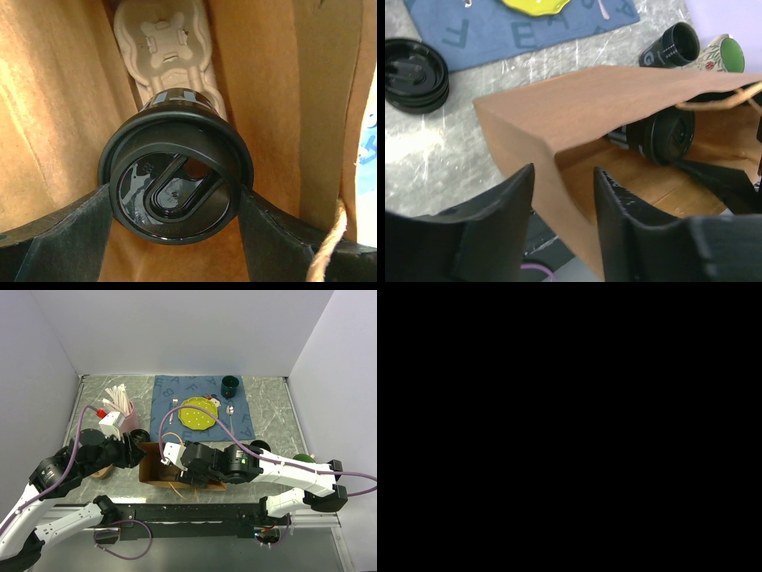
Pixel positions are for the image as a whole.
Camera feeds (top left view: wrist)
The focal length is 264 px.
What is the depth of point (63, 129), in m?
0.154
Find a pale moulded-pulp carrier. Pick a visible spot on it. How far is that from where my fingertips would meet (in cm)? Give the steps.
Where the fingertips would meet: at (174, 191), depth ≈ 14.9 cm
Pale moulded-pulp carrier: at (166, 47), depth ≈ 26.3 cm
Ahead = object depth − fingertip depth = 26.3 − 14.9 = 11.4 cm
Right of the fingertips ≈ -1.2 cm
Down from the fingertips ≈ -13.1 cm
Total distance = √(ahead² + right² + down²) = √(11.4² + (-1.2)² + (-13.1)²) = 17.4 cm
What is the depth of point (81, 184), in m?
0.163
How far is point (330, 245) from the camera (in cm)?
6.7
